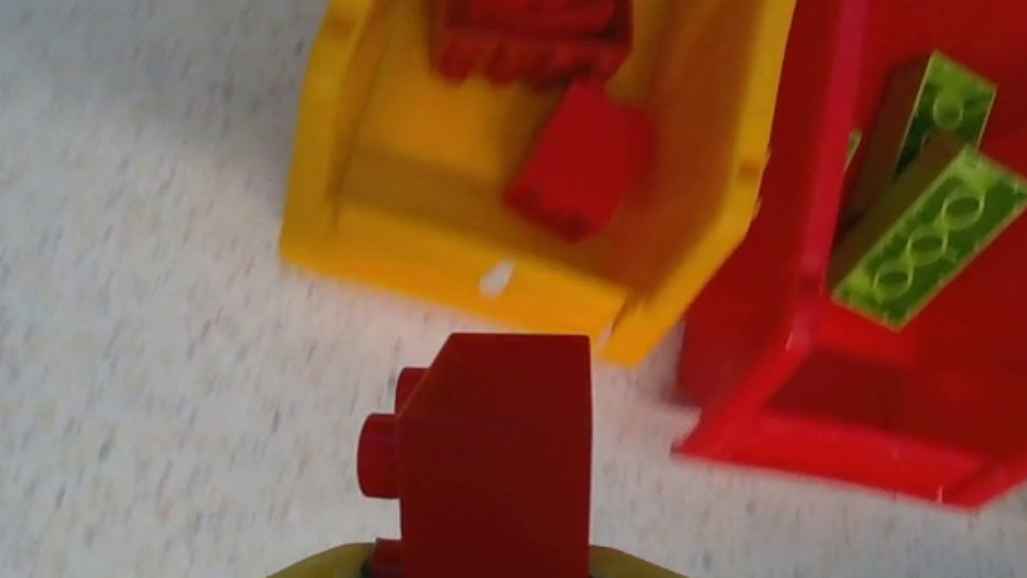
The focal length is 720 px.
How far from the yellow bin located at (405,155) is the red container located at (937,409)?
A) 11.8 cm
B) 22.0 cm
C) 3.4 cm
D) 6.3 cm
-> B)
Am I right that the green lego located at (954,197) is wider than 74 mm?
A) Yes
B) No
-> B)
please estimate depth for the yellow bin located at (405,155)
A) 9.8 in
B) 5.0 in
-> A)
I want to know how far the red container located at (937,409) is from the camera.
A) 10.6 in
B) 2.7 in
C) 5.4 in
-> A)
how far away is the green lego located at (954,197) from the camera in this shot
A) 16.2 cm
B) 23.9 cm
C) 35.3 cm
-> B)
